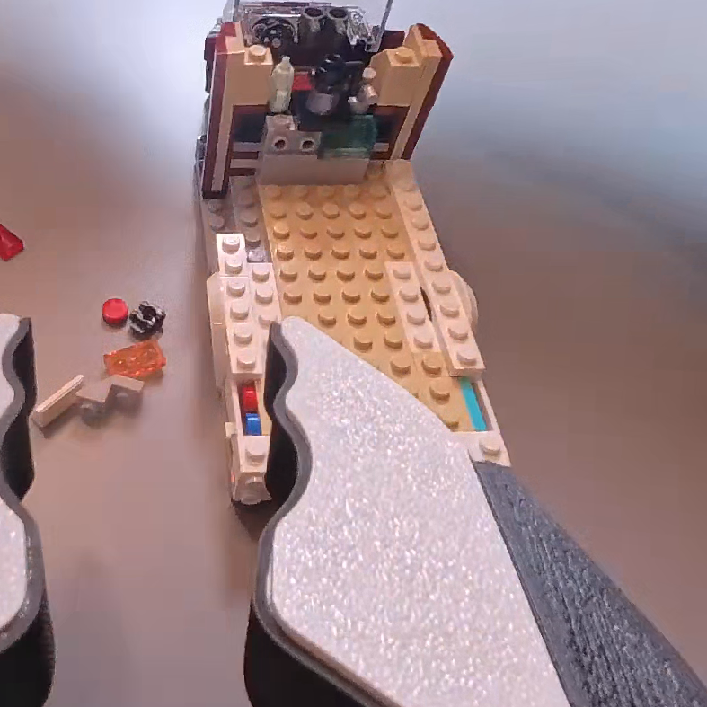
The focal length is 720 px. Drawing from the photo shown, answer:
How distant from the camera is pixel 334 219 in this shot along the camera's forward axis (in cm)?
22.4

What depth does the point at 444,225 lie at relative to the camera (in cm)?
26.3

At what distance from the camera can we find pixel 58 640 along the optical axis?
14.9 centimetres

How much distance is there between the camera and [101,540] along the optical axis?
0.543 ft

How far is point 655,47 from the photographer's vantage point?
14.20 inches

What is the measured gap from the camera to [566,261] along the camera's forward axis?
0.265 metres

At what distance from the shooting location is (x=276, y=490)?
0.354 feet

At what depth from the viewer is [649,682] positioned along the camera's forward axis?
76 mm
